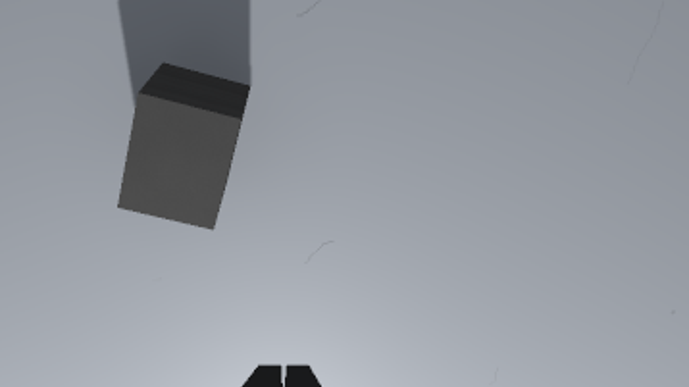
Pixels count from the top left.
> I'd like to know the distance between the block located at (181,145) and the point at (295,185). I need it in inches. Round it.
2
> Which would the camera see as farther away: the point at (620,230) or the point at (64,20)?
point at (620,230)
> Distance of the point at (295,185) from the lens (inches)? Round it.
10
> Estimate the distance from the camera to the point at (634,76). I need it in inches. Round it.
9
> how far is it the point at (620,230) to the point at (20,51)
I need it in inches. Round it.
9
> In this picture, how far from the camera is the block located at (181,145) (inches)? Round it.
8
